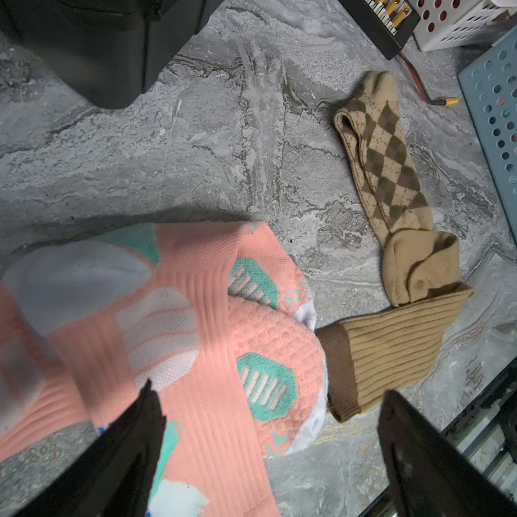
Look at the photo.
Input: Starting from the current fingertip position, how should the arm move in the gripper frame to reach the tan-brown argyle sock? Give it in millimeters.
Output: Right 120 millimeters, up 25 millimeters, forward 239 millimeters
Input: In the left-right direction, how far is the brown cuff from the fingers? Give it in millimeters.
Output: Right 57 millimeters
Input: Would the gripper still be short of the brown cuff after advancing 65 millimeters in the direction it points? Reply YES or NO.
Output: YES
